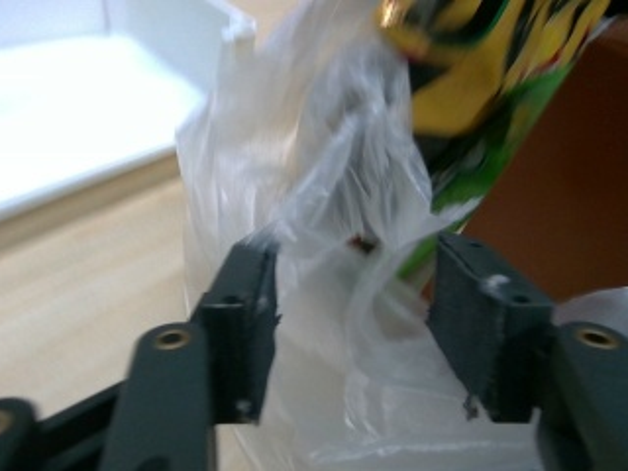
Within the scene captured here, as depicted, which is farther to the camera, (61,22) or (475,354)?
(61,22)

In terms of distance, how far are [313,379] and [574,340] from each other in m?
0.161

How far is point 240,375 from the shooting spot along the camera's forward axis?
0.252 ft

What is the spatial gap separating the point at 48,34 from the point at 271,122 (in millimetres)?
329

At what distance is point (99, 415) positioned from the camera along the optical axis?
6.6 centimetres

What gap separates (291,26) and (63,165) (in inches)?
8.40

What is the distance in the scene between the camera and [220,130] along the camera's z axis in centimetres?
16.7

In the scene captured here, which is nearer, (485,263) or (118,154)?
(485,263)

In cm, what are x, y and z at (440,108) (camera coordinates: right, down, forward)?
(4.5, -4.5, 15.0)

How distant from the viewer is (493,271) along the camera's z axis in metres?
0.082

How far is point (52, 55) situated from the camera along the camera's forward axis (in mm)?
374

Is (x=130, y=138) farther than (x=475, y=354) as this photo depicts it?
Yes

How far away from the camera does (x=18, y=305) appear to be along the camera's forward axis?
0.220m

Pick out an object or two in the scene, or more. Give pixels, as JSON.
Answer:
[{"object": "box", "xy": [613, 167]}]

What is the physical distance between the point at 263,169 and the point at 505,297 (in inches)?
4.34

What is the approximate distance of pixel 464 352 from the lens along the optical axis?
8.6 centimetres

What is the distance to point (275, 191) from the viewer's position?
0.161 metres

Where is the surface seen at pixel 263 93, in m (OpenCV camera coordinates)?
(-0.019, -0.054, 0.161)
